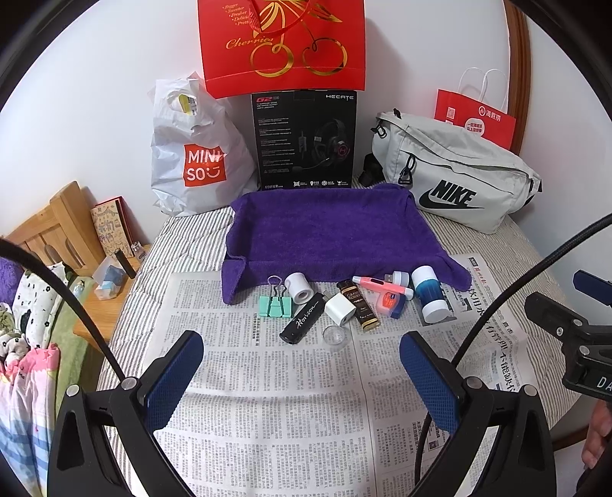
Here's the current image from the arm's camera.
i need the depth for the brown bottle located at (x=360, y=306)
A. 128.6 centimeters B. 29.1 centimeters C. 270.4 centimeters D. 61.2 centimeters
B. 29.1 centimeters
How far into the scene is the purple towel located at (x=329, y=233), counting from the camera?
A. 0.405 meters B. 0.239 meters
A. 0.405 meters
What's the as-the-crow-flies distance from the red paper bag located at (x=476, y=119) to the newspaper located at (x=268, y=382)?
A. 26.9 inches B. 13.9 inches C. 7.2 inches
A. 26.9 inches
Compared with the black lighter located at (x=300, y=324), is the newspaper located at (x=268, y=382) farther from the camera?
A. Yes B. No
B. No
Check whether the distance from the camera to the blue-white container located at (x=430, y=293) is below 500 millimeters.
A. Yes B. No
A. Yes
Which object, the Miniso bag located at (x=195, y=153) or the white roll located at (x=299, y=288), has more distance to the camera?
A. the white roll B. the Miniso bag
B. the Miniso bag
